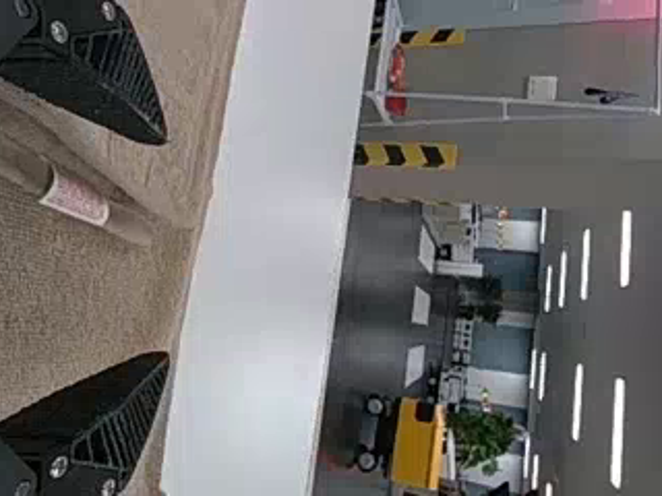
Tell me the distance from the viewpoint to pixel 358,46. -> About 589 millimeters.
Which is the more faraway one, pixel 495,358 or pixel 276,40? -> Pixel 495,358.
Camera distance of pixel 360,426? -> About 4368 millimeters.
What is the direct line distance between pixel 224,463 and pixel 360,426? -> About 4318 millimeters.
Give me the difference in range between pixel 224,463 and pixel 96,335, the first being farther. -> About 140 millimeters.
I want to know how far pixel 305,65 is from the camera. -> About 442 millimeters.
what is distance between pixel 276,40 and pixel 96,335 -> About 283 millimeters.
